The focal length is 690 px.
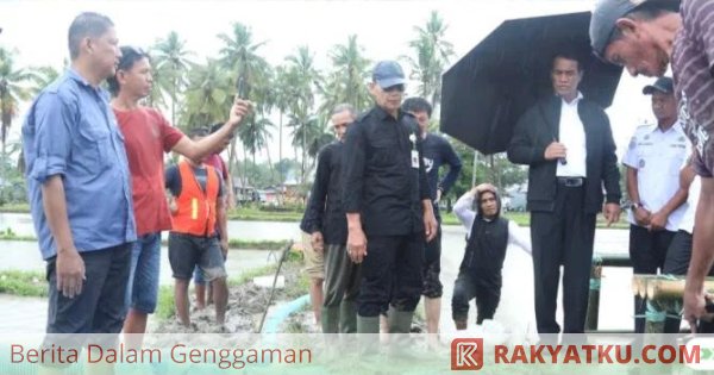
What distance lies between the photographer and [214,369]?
3604mm

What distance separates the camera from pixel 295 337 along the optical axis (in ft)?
15.4

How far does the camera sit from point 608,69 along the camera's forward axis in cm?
446

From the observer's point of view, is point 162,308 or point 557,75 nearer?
point 557,75

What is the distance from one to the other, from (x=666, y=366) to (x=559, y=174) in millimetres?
1223

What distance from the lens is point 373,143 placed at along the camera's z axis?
13.9ft

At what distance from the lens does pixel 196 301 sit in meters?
7.26

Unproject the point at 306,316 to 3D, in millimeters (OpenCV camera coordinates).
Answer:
(-478, 1215, 6531)

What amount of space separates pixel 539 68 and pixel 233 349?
2.58m

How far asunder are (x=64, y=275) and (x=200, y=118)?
4638 centimetres

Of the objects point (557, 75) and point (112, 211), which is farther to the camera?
point (557, 75)

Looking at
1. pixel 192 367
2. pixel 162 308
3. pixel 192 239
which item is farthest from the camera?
pixel 162 308

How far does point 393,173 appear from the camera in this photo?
13.8 feet

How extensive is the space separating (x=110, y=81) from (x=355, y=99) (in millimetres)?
49688

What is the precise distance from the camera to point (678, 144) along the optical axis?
169 inches

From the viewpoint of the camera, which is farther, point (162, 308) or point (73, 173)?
point (162, 308)

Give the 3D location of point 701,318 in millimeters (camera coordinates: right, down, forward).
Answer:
(1214, 461, 2434)

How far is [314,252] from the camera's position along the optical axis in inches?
218

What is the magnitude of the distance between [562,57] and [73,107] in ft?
9.07

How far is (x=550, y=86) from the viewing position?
14.6 feet

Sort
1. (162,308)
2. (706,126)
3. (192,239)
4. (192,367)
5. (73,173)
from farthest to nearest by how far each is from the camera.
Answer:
(162,308)
(192,239)
(192,367)
(73,173)
(706,126)

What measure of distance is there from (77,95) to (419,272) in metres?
2.23

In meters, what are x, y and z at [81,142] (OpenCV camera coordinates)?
(-1.23, -0.20, 3.09)
